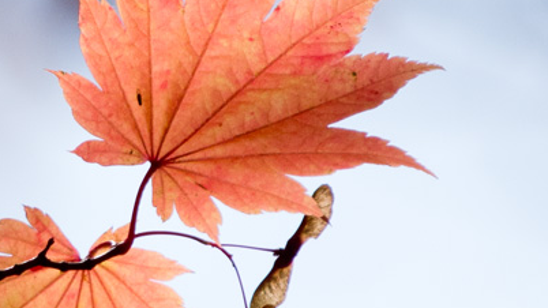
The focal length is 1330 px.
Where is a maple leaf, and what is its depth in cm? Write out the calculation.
Pixel: (229, 82)
Edge pixels: (55, 71), (434, 68)
Span in the image = √((434 - 55)² + (71 - 68)²) = 379 px
Real span ≈ 7.7 cm
Distance from the camera = focal length × real span / span in the image = 1330 × 7.7 / 379 = 27.0 cm
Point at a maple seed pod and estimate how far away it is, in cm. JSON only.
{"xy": [282, 273], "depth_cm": 26.6}
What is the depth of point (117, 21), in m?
0.274
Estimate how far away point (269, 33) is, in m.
0.268
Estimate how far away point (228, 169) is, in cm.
27.2
